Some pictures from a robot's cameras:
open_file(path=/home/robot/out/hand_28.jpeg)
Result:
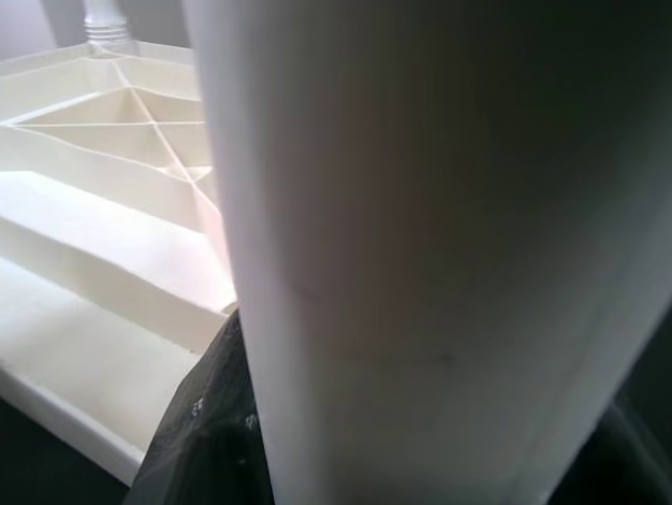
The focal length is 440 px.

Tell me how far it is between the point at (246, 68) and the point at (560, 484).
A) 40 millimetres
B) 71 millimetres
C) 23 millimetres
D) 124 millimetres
B
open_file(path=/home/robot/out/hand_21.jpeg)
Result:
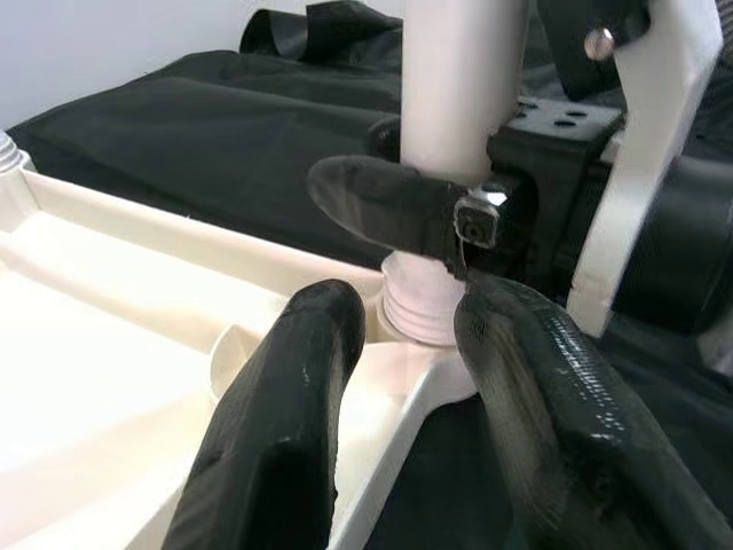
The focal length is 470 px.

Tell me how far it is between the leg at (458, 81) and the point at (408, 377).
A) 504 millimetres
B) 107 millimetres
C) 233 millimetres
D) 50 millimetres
B
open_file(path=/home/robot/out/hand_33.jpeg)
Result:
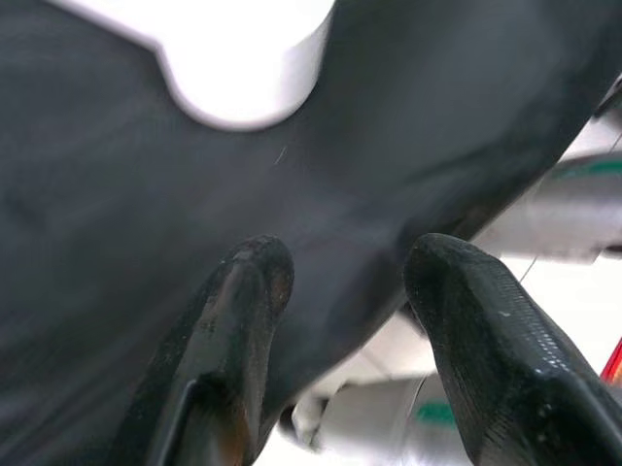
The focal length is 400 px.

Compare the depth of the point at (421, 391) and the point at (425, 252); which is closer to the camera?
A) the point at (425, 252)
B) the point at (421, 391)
A
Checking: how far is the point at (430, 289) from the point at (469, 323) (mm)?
19 millimetres
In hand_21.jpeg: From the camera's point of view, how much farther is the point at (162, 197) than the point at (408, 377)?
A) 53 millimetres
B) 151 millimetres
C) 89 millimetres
B
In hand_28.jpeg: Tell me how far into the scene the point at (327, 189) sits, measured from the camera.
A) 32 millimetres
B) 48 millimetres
B
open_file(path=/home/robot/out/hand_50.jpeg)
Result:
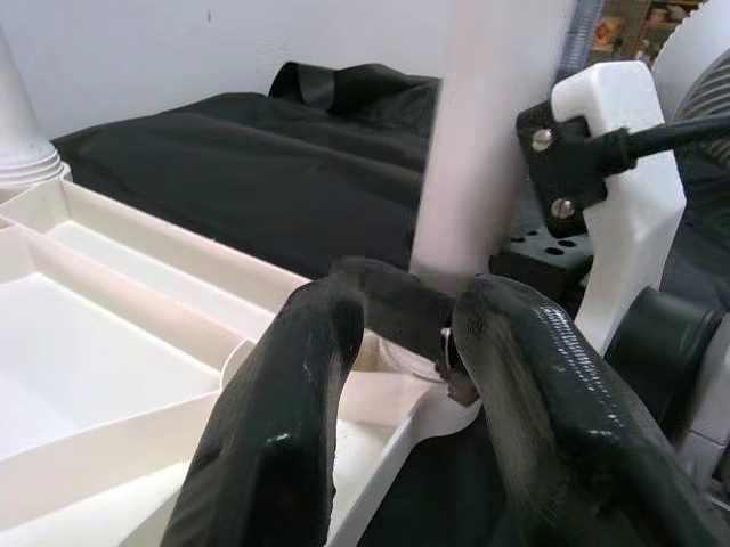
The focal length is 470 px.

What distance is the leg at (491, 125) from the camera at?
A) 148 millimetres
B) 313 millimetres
A
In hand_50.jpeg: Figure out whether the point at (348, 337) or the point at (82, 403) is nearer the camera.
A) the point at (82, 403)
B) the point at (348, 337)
B
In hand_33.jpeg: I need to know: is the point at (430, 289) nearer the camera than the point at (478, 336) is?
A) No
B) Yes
A
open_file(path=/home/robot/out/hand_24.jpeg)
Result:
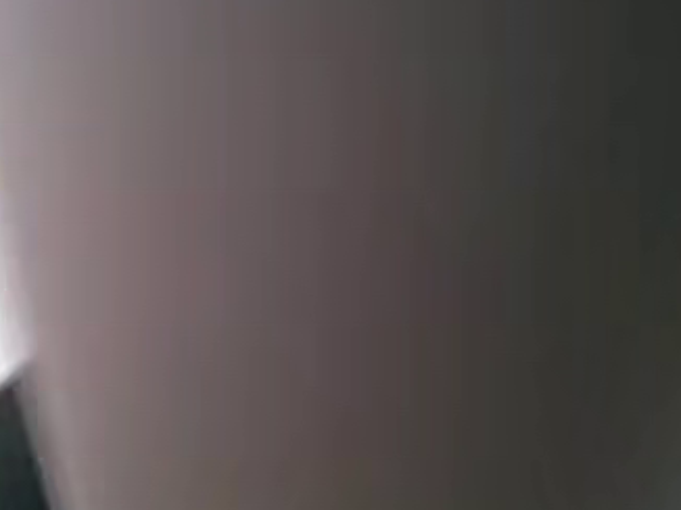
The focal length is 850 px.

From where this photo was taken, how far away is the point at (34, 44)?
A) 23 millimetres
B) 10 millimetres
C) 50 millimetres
C
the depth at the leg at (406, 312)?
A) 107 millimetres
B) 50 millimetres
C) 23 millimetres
B
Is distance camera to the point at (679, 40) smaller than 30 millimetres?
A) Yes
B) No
B
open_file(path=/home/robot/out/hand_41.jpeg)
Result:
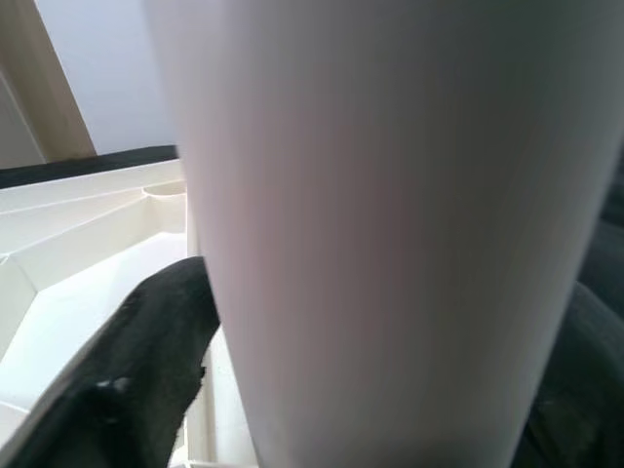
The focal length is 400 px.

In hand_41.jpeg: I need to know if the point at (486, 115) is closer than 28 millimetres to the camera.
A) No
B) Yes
A
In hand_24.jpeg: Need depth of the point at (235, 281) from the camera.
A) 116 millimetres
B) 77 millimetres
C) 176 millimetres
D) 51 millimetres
D
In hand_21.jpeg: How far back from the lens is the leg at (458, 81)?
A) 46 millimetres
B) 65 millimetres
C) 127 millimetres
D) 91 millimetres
C
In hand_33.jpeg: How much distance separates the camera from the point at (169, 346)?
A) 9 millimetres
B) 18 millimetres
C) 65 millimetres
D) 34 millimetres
C
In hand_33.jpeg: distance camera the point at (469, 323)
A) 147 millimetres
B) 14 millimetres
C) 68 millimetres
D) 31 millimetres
C
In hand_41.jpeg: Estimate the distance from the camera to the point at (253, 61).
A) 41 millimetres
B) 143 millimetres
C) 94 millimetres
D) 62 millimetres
A
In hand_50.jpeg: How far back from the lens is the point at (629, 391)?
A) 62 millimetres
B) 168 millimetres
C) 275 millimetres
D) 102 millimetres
A
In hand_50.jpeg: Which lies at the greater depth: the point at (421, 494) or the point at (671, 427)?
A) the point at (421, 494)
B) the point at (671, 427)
A
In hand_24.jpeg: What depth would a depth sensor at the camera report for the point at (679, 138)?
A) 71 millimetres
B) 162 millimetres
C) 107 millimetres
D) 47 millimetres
D
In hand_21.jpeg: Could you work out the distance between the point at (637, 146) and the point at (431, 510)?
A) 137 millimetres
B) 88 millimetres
A
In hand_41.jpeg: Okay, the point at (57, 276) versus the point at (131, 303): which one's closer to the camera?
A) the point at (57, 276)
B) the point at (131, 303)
B
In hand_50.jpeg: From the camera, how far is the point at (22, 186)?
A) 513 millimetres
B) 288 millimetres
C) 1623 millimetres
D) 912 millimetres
B
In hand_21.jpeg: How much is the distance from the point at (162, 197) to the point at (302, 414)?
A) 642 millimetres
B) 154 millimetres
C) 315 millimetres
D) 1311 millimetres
C
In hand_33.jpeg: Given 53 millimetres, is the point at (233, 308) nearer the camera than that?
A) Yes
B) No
B
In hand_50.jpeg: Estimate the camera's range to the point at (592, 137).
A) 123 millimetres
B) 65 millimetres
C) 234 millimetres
A
